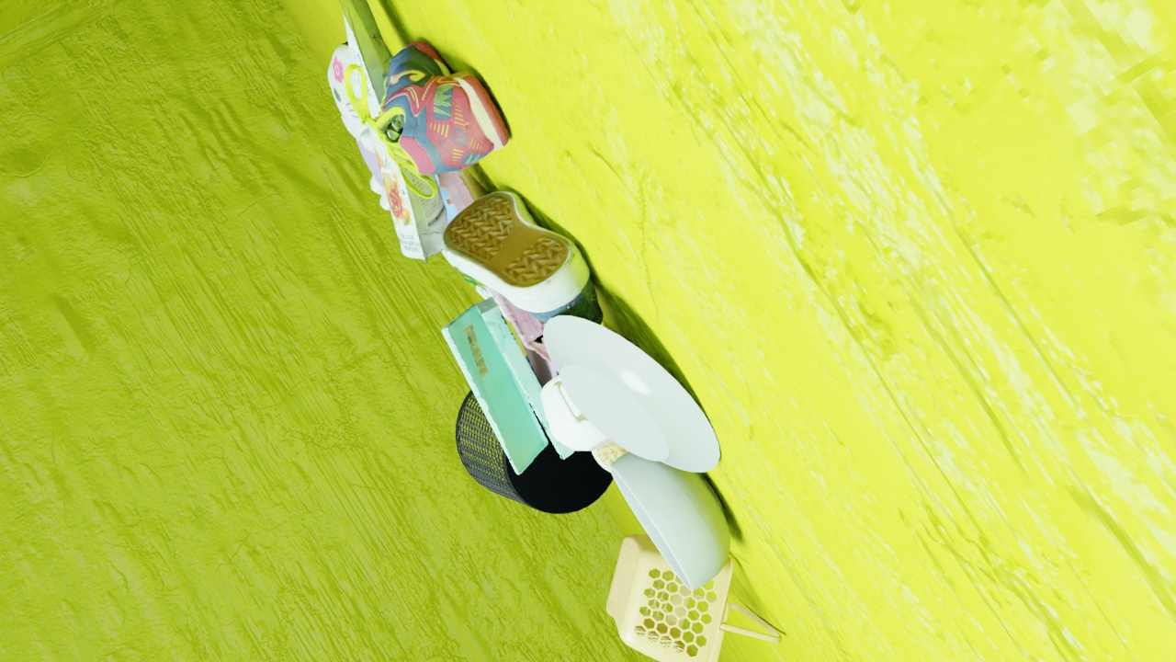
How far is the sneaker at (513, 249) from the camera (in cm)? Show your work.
Opposite edges: (453, 218), (601, 322)
Real size parallel to the image plane ≈ 15.9 cm
Size in pixels = √((601 - 453)² + (322 - 218)²) = 181 px
Focal length ≈ 840 px
Depth = focal length × real size / size in pixels = 840 × 15.9 / 181 = 73.8 cm
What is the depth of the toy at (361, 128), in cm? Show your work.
Opposite edges: (345, 43), (383, 209)
Real size parallel to the image plane ≈ 21.7 cm
Size in pixels = √((383 - 345)² + (209 - 43)²) = 170 px
Depth = focal length × real size / size in pixels = 840 × 21.7 / 170 = 107.2 cm
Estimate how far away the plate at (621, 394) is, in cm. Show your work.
Opposite edges: (547, 323), (707, 471)
Real size parallel to the image plane ≈ 17.2 cm
Size in pixels = √((707 - 547)² + (471 - 323)²) = 218 px
Depth = focal length × real size / size in pixels = 840 × 17.2 / 218 = 66.3 cm
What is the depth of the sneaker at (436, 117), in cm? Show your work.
Opposite edges: (397, 53), (467, 168)
Real size parallel to the image plane ≈ 11.3 cm
Size in pixels = √((467 - 397)² + (168 - 53)²) = 135 px
Depth = focal length × real size / size in pixels = 840 × 11.3 / 135 = 70.3 cm
